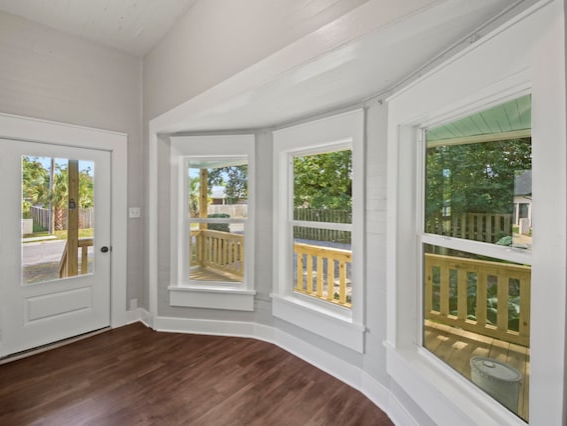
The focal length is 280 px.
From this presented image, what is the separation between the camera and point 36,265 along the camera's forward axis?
8.15 feet

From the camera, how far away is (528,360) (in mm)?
1249

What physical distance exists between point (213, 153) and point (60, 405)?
234cm

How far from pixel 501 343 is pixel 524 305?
24cm

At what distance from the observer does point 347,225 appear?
2.30 m

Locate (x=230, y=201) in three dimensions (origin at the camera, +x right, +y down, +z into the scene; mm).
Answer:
(-582, -123, 2961)

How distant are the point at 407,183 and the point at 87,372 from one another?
284cm

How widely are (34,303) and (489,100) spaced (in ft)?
12.2

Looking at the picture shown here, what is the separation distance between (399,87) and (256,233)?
5.81 ft

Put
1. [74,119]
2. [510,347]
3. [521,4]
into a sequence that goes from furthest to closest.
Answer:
1. [74,119]
2. [510,347]
3. [521,4]

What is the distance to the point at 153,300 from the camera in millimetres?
3007

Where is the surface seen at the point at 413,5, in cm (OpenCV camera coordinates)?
(49, -79, 109)

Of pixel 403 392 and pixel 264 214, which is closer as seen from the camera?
pixel 403 392

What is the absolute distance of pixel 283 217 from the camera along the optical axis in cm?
271

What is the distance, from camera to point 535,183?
106 centimetres

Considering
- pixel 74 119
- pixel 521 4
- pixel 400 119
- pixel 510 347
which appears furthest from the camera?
pixel 74 119

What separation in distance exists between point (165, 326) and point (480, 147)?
3.14 metres

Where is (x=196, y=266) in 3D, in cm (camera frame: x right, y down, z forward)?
(-99, 60, 307)

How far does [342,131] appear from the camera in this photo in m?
2.20

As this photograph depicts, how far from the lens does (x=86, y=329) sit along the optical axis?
281cm

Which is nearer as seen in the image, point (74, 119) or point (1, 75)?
point (1, 75)

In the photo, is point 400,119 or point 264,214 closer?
point 400,119

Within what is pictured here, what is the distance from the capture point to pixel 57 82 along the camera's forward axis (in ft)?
8.39
